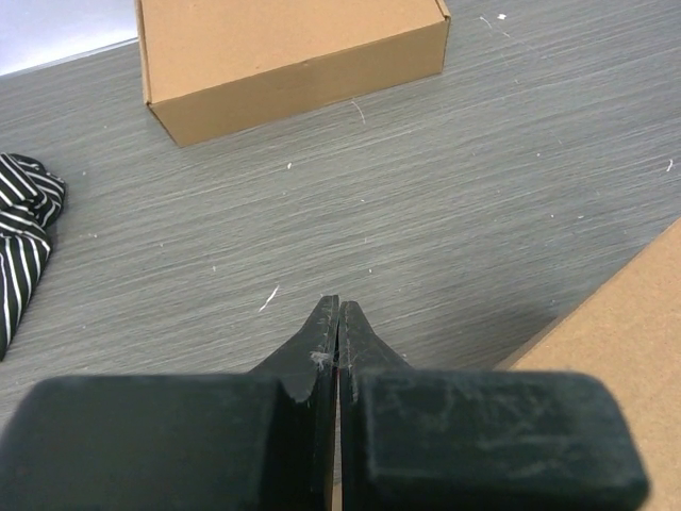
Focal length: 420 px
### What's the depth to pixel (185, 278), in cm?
34.6 centimeters

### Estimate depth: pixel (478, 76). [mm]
387 millimeters

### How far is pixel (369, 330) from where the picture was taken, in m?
0.112 meters

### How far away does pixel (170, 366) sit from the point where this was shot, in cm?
32.1 centimeters

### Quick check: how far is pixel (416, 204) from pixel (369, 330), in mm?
250 millimeters

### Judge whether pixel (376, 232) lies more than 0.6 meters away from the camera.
Nope

